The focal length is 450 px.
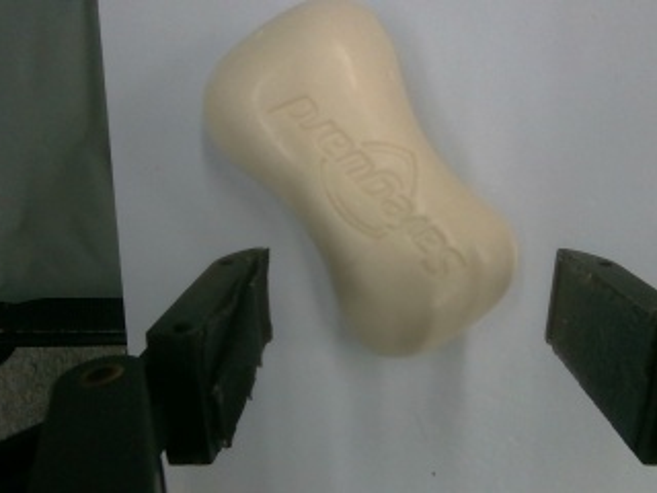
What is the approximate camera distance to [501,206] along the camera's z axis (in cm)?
13.6

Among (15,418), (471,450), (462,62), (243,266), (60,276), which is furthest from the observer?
(15,418)

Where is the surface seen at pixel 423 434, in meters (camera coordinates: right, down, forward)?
(0.033, 0.064, 0.150)

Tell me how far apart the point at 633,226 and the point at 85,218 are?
0.703 feet

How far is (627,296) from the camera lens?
72mm

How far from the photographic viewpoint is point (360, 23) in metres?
0.11

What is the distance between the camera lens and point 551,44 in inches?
5.01

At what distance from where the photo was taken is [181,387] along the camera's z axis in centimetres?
7.0

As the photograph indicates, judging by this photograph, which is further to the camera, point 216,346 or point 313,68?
point 313,68

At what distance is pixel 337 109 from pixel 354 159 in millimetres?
12

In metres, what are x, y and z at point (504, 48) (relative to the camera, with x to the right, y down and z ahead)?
(0.052, -0.059, 0.128)

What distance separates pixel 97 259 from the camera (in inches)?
8.41

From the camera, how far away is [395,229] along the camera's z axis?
0.349 ft

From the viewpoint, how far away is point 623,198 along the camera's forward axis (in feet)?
0.44

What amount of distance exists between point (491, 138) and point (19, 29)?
183mm

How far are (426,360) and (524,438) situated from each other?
4.7 cm

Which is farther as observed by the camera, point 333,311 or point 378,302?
point 333,311

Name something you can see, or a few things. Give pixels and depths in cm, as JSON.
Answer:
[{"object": "cream soap bar", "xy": [360, 179], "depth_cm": 10.5}]
